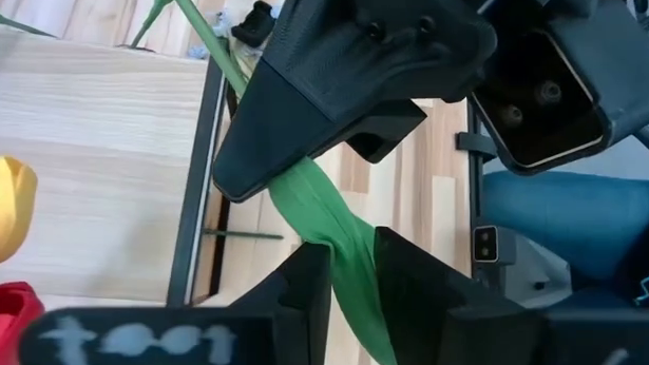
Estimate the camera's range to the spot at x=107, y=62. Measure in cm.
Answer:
27.4
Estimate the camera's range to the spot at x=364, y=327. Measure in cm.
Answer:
10.0
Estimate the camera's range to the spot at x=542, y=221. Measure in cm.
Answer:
76.1
